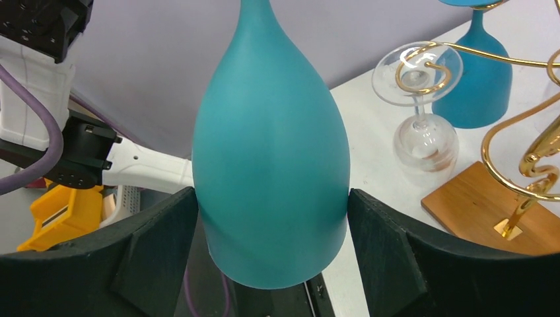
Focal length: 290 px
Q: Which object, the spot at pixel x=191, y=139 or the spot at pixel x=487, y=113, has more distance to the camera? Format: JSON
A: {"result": "spot at pixel x=191, y=139"}
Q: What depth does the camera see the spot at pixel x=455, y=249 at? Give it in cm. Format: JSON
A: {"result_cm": 7.0}
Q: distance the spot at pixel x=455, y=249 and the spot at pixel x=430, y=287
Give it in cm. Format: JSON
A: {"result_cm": 1.1}
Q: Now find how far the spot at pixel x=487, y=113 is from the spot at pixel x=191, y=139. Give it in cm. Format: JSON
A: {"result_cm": 65.1}
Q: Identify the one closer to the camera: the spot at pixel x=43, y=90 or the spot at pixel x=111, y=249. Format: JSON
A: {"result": "spot at pixel x=111, y=249"}
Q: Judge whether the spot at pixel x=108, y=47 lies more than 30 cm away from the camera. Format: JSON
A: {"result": true}
